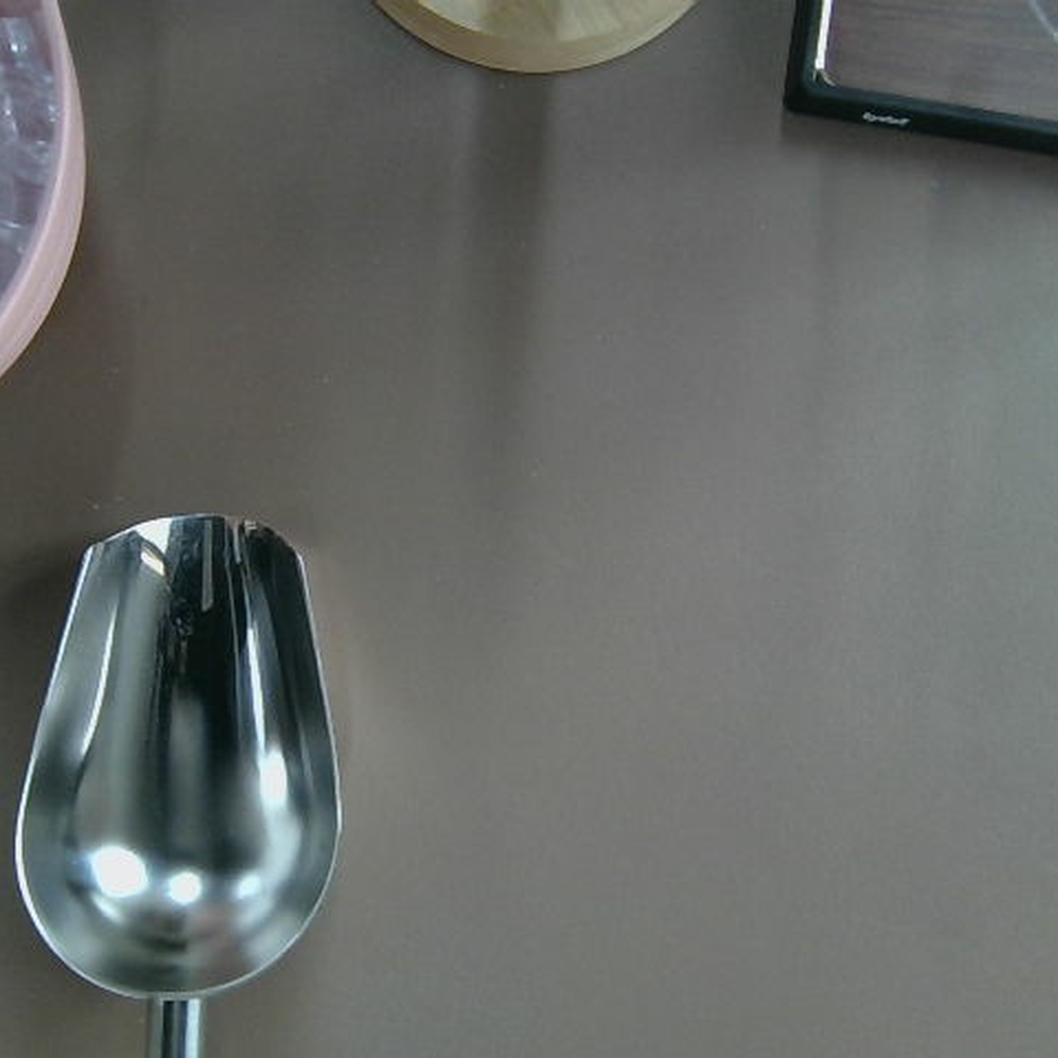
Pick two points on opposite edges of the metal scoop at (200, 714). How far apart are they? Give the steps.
True size ~ 14.6 cm
Opposite edges: (144, 997), (239, 523)
Size in the image = sqrt((239 - 144)**2 + (997 - 523)**2) = 483 px
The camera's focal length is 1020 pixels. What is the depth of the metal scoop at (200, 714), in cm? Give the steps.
Depth = focal length * true size / size in the image = 1020 * 14.6 / 483 = 30.8 cm
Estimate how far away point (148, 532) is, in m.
0.334
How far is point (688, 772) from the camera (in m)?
0.353
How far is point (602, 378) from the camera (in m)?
0.353
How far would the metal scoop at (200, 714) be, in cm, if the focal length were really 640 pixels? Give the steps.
Depth = focal length * true size / size in the image = 640 * 14.6 / 483 = 19.3 cm
